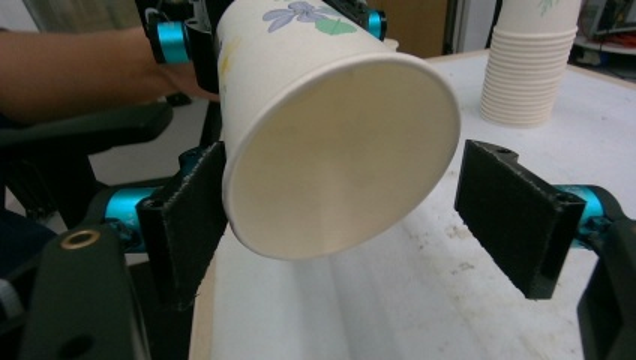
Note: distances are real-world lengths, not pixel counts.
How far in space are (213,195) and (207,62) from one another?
5.7 centimetres

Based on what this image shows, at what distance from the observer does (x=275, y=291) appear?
0.210 metres

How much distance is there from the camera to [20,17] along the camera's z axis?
183.4 centimetres

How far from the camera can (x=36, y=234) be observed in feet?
1.031

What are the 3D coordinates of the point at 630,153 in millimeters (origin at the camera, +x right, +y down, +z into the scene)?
(280, -23, 291)

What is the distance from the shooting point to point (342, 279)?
0.212 m

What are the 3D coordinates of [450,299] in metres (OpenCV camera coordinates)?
(0.078, 0.071, 0.192)

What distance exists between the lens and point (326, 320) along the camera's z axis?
7.47 inches

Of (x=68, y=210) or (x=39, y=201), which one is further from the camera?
(x=39, y=201)

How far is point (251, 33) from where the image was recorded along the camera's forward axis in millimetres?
108

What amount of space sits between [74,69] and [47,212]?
164.7 centimetres

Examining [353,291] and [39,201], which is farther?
[39,201]

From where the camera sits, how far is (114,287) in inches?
2.14

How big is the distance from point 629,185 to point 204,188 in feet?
1.067

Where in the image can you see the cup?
(338, 150)

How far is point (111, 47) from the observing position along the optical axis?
28.7 centimetres

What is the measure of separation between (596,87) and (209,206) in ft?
1.718

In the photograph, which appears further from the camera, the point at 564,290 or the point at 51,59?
the point at 51,59
